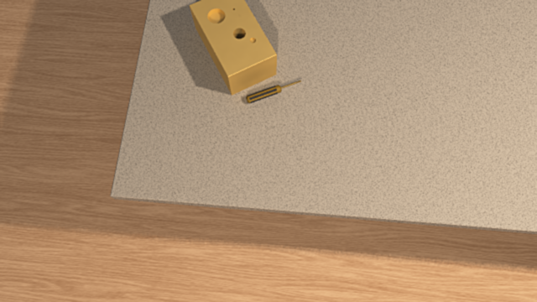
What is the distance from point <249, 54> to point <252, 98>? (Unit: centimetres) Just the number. 9
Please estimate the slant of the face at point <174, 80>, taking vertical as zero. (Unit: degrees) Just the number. 90
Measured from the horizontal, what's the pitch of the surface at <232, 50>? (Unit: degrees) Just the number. 0
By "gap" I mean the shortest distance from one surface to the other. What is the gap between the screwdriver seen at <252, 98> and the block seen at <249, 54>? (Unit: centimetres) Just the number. 2
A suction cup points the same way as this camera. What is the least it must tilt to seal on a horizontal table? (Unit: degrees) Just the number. 18
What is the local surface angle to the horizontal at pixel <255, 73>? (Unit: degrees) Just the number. 90
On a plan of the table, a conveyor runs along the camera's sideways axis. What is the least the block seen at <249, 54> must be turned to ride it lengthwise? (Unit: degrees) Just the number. 63
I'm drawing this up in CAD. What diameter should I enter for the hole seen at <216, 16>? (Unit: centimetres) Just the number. 3
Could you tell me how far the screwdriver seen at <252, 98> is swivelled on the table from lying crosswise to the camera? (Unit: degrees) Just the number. 21
